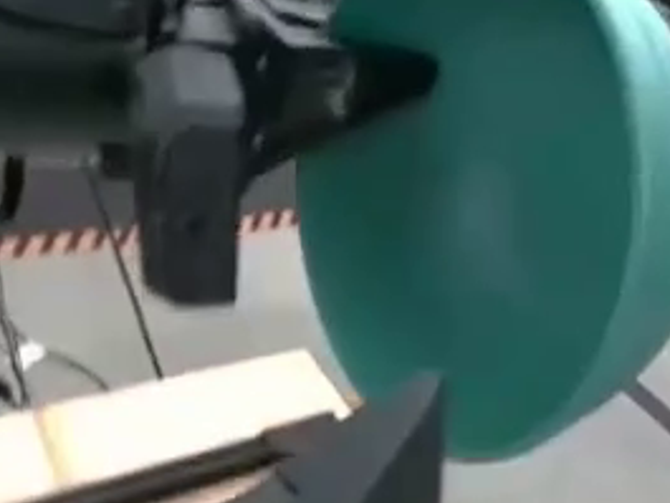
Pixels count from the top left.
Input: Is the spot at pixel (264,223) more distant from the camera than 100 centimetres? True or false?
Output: true
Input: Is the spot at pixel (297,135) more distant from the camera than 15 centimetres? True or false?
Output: true
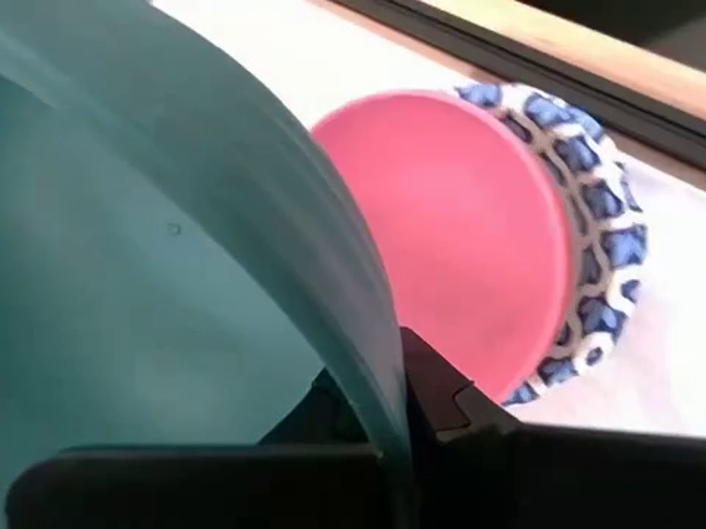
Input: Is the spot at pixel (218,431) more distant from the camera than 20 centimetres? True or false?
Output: false
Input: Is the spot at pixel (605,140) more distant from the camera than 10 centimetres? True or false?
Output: true
